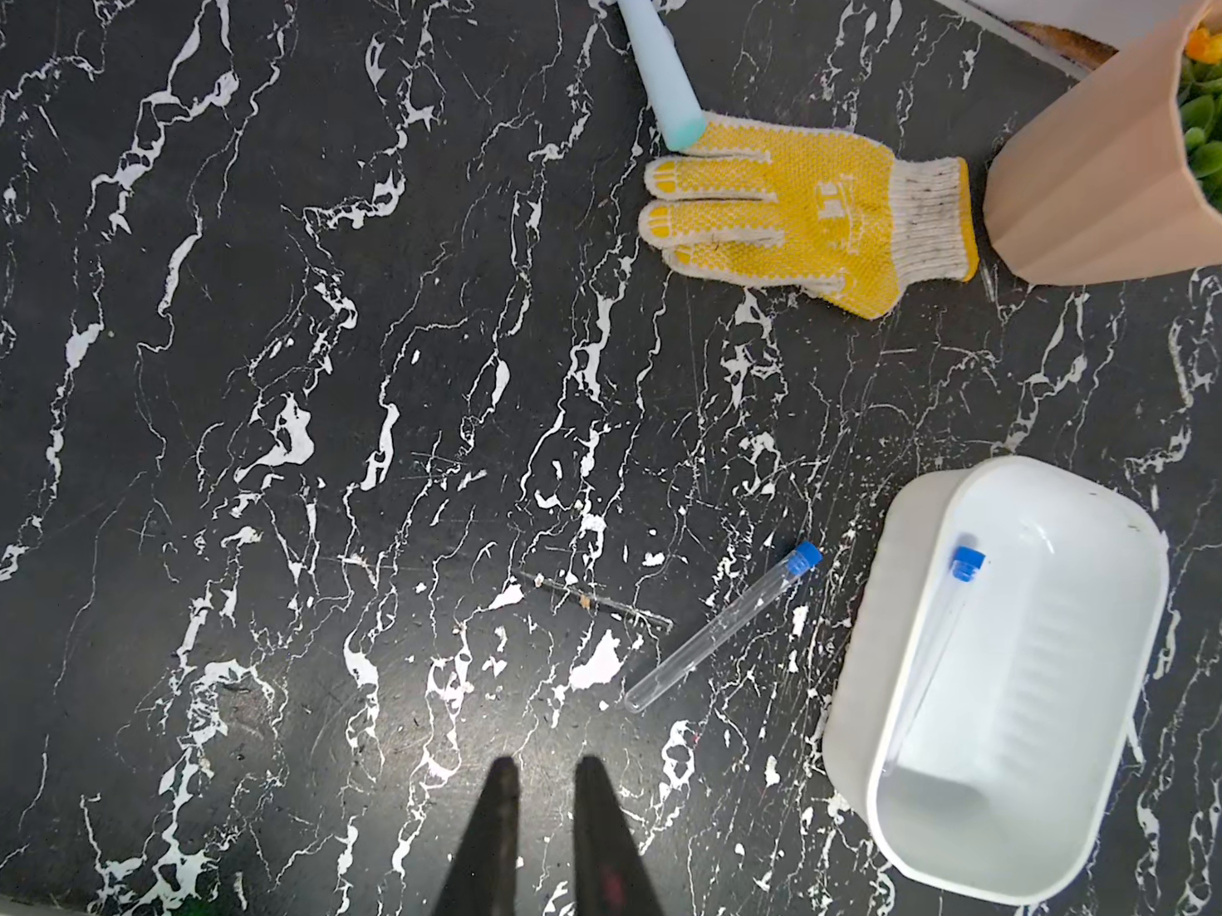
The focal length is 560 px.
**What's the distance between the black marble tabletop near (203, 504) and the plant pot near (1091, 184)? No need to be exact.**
Estimated: 54 cm.

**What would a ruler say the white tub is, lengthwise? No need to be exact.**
It's about 25 cm long.

